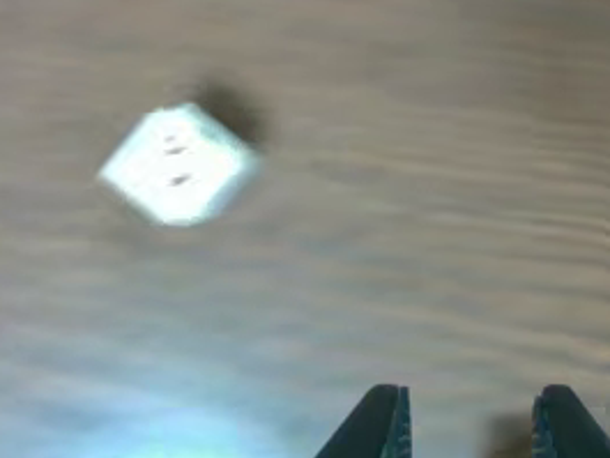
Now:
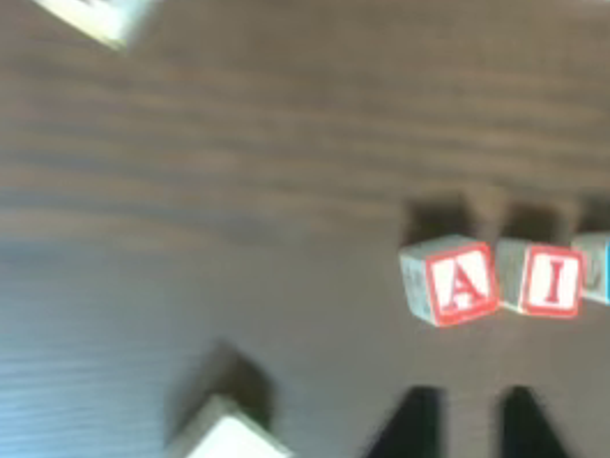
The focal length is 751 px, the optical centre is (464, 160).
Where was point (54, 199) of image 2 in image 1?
[124, 373]
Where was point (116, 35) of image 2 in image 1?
[189, 220]
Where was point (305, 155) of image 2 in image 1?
[381, 352]
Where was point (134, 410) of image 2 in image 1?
out of view
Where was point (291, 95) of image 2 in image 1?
[373, 285]
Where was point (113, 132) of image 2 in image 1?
[189, 310]
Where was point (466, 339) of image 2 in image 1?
out of view
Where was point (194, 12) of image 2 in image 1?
[284, 193]
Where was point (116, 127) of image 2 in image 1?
[192, 306]
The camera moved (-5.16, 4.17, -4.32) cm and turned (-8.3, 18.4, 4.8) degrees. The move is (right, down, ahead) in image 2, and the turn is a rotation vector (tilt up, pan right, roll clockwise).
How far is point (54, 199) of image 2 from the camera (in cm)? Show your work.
Same point in image 1: (124, 373)
Lens distortion: small
With the camera's turn undone = (124, 373) rotated by (8.3, -18.4, -4.8) degrees = (-188, 337)
Parallax in x = -188 - 54 = -242 px
Pixels from centre = -188 - 464 = -652 px
Depth = (focal length * move right - pixels from centre * move ahead) / parallax = (751 * (-5.16) - (-652) * (-4.32)) / (-242) = (-3875.16 - 2816.64) / (-242) = -6691.8 / (-242) = 27.7 cm
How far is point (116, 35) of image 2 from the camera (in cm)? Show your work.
Same point in image 1: (189, 220)
Lens distortion: small
With the camera's turn undone = (189, 220) rotated by (8.3, -18.4, -4.8) degrees = (-129, 150)
Parallax in x = -129 - 116 = -245 px
Pixels from centre = -129 - 464 = -593 px
Depth = (focal length * move right - pixels from centre * move ahead) / parallax = (751 * (-5.16) - (-593) * (-4.32)) / (-245) = (-3875.16 - 2561.76) / (-245) = -6436.92 / (-245) = 26.3 cm
